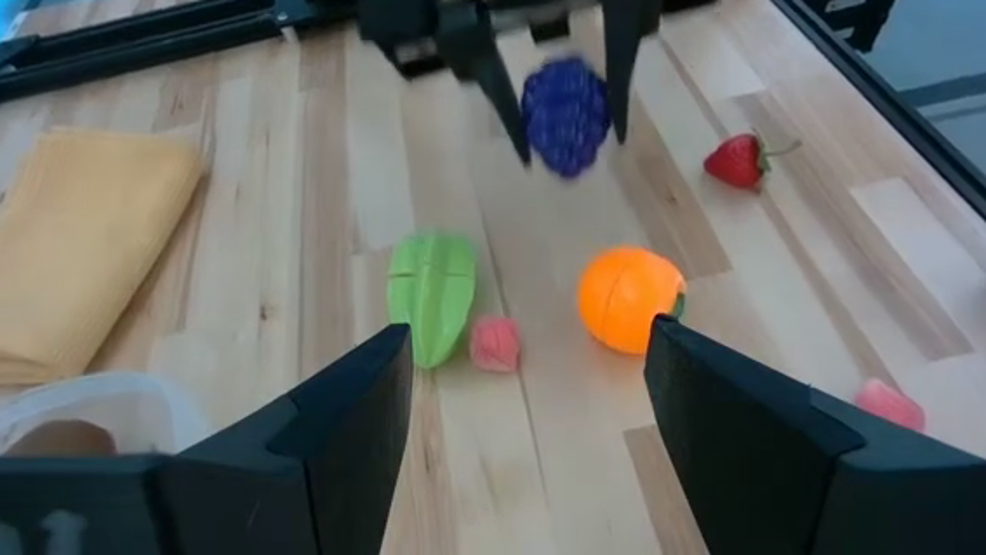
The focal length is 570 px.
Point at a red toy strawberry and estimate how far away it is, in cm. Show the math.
Position in the image: (736, 164)
Edges: (746, 189), (754, 136)
Apparent span = √((754 - 746)² + (189 - 136)²) = 54 px
Physical span ≈ 3.2 cm
Distance from the camera = focal length · physical span / apparent span = 570 · 3.2 / 54 = 33.8 cm
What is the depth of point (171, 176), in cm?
40.5
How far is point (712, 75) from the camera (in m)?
0.421
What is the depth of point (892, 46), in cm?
170.8
